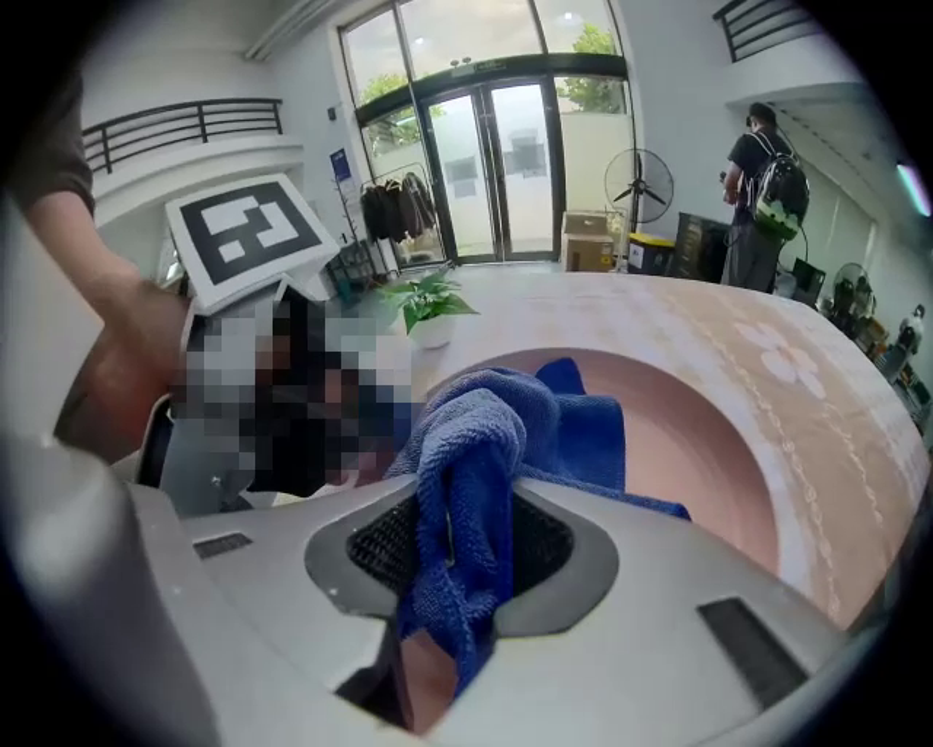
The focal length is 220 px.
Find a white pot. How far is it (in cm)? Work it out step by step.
Pixel: (432, 333)
Opposite edges: (411, 331), (452, 331)
Span in pixels = 452 − 411 = 41 px
Actual span ≈ 4.7 cm
Distance = focal length × actual span ÷ span in pixels = 220 × 4.7 ÷ 41 = 25.2 cm
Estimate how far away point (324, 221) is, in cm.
286.0
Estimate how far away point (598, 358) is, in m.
0.17
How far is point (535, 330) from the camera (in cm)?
27.2
